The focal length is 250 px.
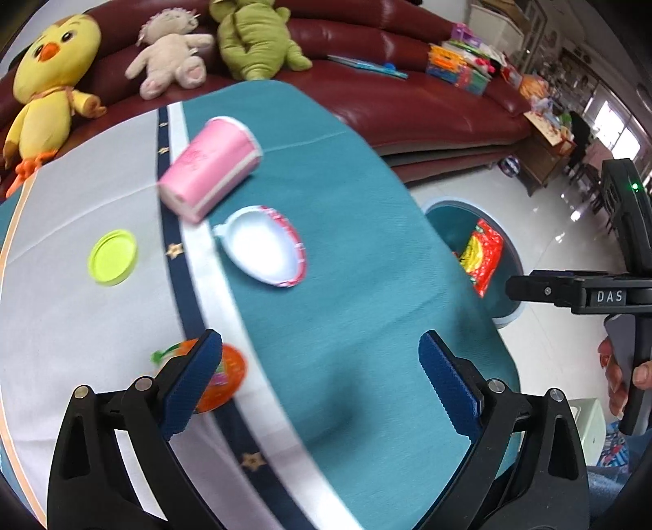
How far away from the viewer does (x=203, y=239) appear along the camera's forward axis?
0.205 metres

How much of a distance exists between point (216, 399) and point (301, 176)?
22.5 centimetres

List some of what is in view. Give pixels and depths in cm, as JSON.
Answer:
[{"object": "table", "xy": [346, 326], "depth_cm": 18.4}, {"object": "pink cup", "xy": [210, 169], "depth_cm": 18.4}]

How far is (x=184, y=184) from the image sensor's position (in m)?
0.173

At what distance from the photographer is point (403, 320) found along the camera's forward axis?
19.1 cm

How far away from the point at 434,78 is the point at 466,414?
1462mm

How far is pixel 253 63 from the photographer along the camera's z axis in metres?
0.507

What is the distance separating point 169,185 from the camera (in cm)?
16.9

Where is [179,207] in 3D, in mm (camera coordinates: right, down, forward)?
(-121, -51, 191)

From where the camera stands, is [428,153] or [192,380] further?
[428,153]

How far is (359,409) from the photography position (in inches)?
6.05

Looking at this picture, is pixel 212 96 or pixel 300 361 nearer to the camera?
pixel 300 361

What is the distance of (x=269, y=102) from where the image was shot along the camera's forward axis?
0.343 m

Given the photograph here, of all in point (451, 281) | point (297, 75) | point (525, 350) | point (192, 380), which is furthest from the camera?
point (525, 350)

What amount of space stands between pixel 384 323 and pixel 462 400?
123 millimetres

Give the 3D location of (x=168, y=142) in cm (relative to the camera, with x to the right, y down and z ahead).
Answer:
(-21.0, -17.2, 27.3)

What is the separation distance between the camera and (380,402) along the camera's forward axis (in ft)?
0.517

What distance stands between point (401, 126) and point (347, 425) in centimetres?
69.0
